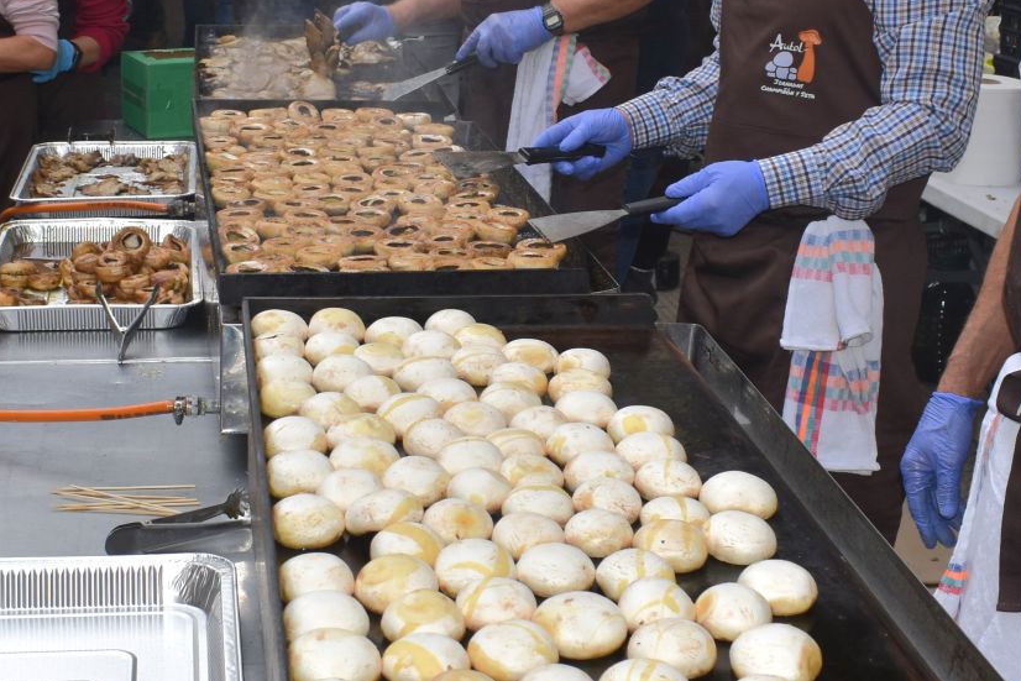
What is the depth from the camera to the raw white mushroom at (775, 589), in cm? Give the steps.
Edge pixels: (740, 583), (817, 583)
Actual span across the view: about 9.2 cm
Span in the image = 817 - 740 = 77 px
Focal length: about 1630 px
Distance from the camera = focal length * actual span / span in the image = 1630 * 9.2 / 77 = 194.8 cm
